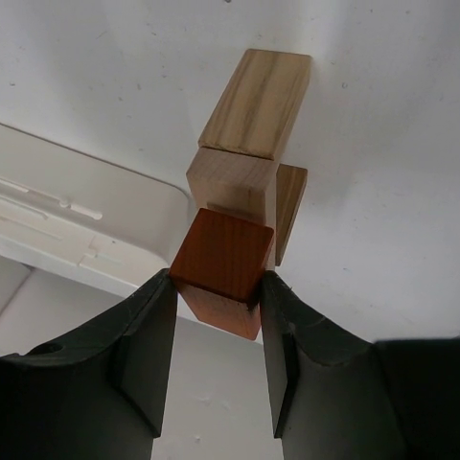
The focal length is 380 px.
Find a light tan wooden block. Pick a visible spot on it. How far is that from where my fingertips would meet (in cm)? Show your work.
Where the fingertips would meet: at (217, 276), depth ≈ 14.9 cm
Light tan wooden block: at (251, 122), depth ≈ 14.1 cm
Ahead = object depth - fingertip depth = 14.1 - 14.9 = -0.8 cm
Right of the fingertips ≈ 1.3 cm
Down from the fingertips ≈ -5.9 cm
Straight-line distance = sqrt(ahead^2 + right^2 + down^2) = sqrt((-0.8)^2 + 1.3^2 + (-5.9)^2) = 6.1 cm
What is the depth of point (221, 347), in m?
0.694
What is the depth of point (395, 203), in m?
0.218
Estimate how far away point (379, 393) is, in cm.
3.6
